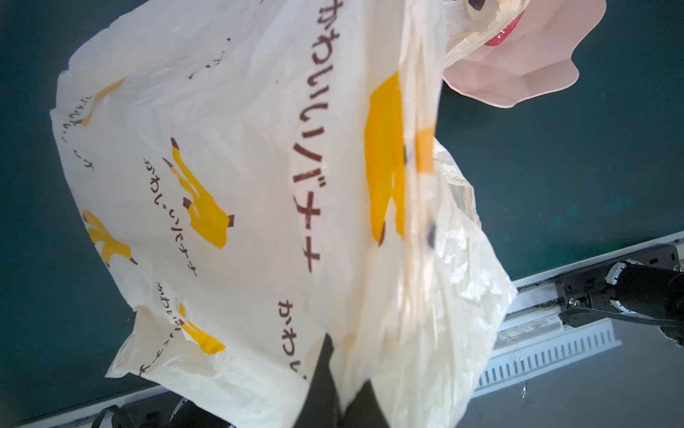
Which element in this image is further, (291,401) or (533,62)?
(533,62)

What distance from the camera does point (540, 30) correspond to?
0.32 metres

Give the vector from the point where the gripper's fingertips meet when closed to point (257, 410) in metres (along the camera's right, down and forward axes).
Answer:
(-0.056, 0.078, 0.067)

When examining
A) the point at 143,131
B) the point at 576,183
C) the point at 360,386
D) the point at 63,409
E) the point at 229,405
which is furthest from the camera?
the point at 576,183

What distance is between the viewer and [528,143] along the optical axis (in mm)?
340

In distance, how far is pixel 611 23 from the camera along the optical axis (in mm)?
355

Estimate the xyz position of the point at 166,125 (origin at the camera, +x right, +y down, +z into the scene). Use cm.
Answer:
(-9.9, -4.5, 13.7)

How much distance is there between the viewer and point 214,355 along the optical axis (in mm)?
163

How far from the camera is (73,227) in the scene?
0.923 ft

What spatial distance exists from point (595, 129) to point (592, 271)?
194 millimetres

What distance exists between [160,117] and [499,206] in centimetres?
38.4

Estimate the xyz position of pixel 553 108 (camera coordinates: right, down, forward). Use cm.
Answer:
(30.9, -13.6, 34.4)

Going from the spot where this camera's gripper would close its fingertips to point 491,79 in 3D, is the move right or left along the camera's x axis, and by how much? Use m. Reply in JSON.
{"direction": "right", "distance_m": 0.198}

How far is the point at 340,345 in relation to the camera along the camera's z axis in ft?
0.27

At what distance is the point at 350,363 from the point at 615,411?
0.54 m

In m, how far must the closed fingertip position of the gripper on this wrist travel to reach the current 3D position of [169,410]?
0.33

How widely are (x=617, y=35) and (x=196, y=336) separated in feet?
2.09

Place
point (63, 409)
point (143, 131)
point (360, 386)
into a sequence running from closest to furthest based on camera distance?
point (360, 386)
point (143, 131)
point (63, 409)

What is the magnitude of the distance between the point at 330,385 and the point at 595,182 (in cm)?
48.0

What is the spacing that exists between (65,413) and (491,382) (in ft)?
1.75

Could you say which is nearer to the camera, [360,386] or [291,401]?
[360,386]

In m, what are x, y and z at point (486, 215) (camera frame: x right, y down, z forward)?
(0.205, 0.008, 0.333)

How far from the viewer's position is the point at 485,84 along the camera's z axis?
30.2cm

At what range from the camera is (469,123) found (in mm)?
331

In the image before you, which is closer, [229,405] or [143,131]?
[143,131]

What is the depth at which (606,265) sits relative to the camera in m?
0.34

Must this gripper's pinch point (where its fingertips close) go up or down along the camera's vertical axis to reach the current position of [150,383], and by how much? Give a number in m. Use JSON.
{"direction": "down", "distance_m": 0.147}
